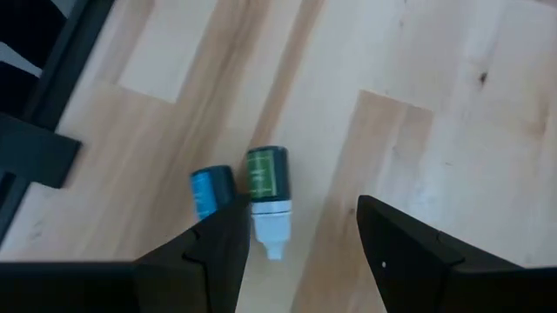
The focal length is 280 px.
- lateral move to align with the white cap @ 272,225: Left 1.3cm.
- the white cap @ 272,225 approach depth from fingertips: 1.0cm.
